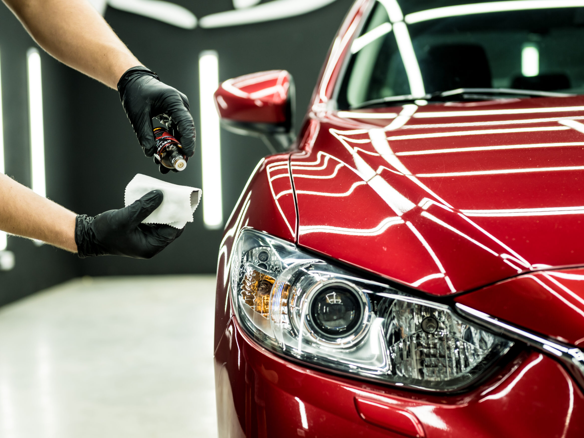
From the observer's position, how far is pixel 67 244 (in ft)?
3.67

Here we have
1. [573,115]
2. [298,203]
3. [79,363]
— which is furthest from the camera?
[79,363]

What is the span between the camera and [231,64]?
15.5 feet

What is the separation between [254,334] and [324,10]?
178 inches

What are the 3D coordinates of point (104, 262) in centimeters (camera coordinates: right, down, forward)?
(-155, 36, 468)

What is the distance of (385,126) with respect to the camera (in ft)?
3.61

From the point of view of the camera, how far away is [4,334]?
296 cm

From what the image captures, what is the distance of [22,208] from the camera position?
1.08 meters

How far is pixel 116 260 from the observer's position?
470cm

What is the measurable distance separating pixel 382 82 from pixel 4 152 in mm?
3040

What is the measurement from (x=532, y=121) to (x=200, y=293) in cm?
324

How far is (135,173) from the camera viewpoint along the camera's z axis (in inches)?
180

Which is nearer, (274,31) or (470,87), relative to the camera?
(470,87)

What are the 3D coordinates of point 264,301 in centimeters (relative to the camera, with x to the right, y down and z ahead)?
(-4, 11, 75)

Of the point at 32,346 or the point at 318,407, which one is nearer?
the point at 318,407

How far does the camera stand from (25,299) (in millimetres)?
3883

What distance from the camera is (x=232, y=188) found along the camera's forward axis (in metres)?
4.82

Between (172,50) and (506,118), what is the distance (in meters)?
4.05

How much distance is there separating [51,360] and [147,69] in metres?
1.83

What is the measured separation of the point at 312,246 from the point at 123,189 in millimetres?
4523

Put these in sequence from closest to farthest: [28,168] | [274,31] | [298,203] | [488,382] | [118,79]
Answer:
[488,382] → [298,203] → [118,79] → [28,168] → [274,31]

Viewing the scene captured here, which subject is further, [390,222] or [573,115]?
[573,115]

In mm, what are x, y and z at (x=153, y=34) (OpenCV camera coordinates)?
(-1146, -1520, 4651)
